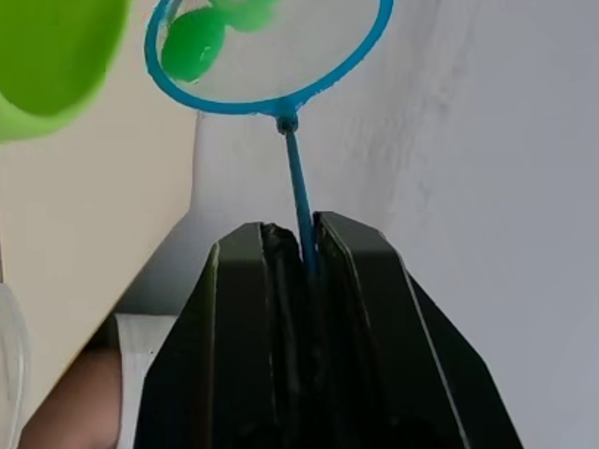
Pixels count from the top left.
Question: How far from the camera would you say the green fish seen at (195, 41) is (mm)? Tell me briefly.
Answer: About 162 mm from the camera.

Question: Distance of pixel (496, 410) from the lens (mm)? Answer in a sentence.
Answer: That's 64 mm.

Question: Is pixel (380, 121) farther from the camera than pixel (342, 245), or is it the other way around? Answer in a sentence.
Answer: The more distant is pixel (380, 121).

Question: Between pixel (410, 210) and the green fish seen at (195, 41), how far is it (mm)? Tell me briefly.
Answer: About 566 mm apart.

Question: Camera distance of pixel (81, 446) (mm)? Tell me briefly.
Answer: Around 578 mm.

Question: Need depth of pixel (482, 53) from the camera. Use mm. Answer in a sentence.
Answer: The depth is 616 mm.

